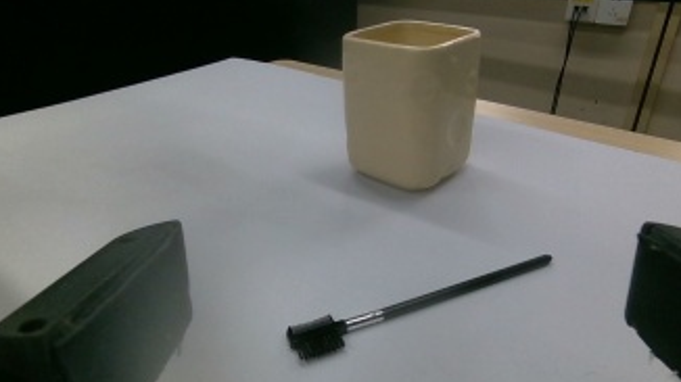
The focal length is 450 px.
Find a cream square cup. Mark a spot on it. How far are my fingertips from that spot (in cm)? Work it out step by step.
Where the fingertips would meet: at (402, 239), depth ≈ 11.2 cm
Cream square cup: at (408, 57), depth ≈ 29.0 cm
Forward = object depth - fingertip depth = 29.0 - 11.2 = 17.8 cm
Right of the fingertips ≈ 1.8 cm
Down from the fingertips ≈ -10.4 cm
Distance = sqrt(forward^2 + right^2 + down^2) = sqrt(17.8^2 + 1.8^2 + (-10.4)^2) = 20.7 cm
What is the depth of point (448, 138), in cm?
33.3
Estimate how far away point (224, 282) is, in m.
0.266
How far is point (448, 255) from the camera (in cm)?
28.2
